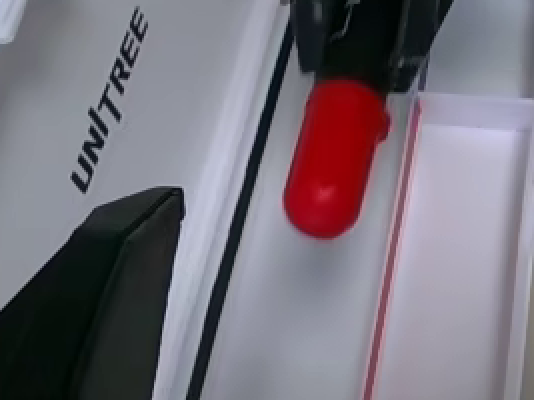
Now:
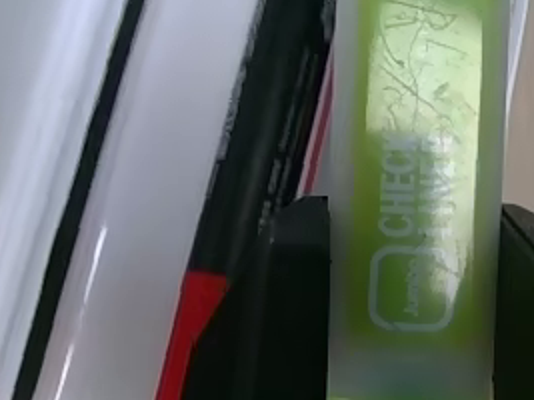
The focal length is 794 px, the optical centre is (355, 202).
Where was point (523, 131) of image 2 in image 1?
out of view
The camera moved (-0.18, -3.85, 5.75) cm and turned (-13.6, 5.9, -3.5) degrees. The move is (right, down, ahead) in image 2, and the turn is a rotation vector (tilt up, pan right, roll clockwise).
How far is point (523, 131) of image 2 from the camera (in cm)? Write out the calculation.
Same point in image 1: out of view, so can't triangulate
Depth by eye ~ 17.7 cm
